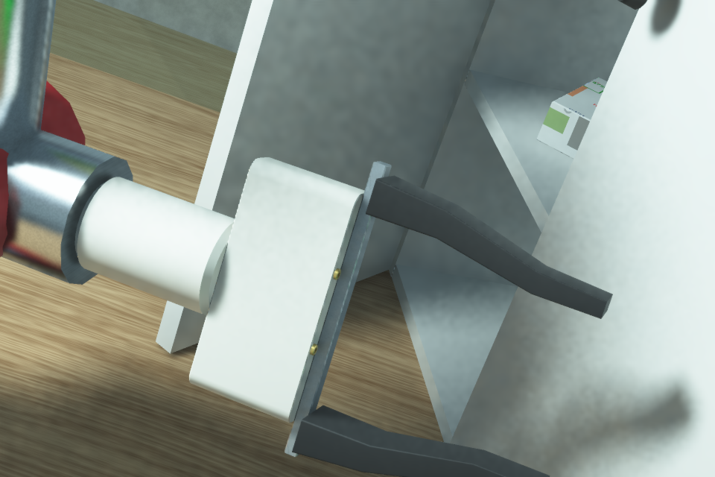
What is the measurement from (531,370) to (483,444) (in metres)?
0.066

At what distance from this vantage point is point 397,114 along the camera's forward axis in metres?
0.887

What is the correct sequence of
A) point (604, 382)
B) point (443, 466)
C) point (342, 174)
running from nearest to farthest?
point (443, 466) → point (604, 382) → point (342, 174)

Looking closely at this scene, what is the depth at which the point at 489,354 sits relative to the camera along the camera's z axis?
0.760 meters

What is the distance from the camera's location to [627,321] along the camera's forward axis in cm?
61.2

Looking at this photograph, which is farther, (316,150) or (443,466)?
(316,150)

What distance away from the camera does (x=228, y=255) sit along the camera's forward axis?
0.555 metres

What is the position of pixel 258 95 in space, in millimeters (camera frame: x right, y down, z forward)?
(-57, -82, 751)

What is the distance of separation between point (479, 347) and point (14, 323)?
32.4cm

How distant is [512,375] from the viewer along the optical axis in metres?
0.724

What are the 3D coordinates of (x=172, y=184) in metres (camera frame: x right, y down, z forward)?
(-0.145, -0.042, 1.023)

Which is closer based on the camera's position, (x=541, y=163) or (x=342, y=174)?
(x=541, y=163)

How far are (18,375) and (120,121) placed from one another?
36.3cm

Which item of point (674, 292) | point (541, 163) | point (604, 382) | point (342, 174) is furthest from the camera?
point (342, 174)

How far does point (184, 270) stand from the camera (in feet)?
1.810

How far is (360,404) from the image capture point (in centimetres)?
85.0

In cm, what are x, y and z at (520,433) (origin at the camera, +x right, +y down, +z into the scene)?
(8.7, 10.5, 70.1)

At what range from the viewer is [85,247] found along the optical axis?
0.565 meters

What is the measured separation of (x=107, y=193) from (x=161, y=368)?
0.887 ft

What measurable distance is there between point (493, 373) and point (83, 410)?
0.239 metres

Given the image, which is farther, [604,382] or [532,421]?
[532,421]

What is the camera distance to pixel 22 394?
756 mm

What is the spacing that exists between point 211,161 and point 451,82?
0.225 meters
